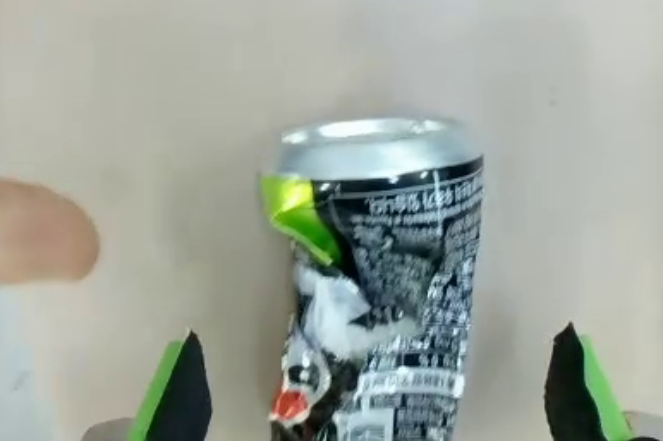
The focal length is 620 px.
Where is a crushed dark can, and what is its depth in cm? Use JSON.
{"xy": [380, 283], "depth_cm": 12.7}
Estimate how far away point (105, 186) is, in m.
0.163
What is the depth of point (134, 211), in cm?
16.5
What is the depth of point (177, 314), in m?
0.173
